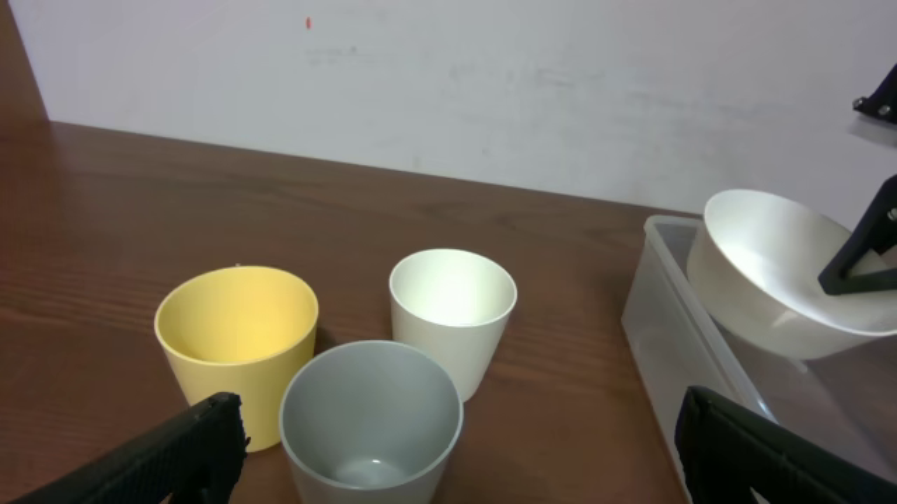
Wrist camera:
**Question:** Which horizontal direction does the container at [827, 398] take toward the yellow cup at [238, 315] in this image, right or left?
**Answer:** left

**Question:** Should a helper move the grey cup at [372, 406] left or right, as seen here, to put it in line with the gripper?
**Answer:** right

**Question:** Toward the grey cup at [372, 406]: does the container at [827, 398] go closer to the camera or farther from the camera?
**Answer:** closer

**Question:** As the frame is displayed, does the yellow cup at [238, 315] sit down or up from the container at [827, 398]?
**Answer:** up

**Question:** Would the gripper fingertips overshoot the yellow cup at [238, 315] given a forward move of 0.09m? Answer yes or no.
**Answer:** no

**Question:** If the robot picked up the grey cup at [372, 406] and carried it over to the yellow cup at [238, 315], would it move up or down in the image?
**Answer:** up

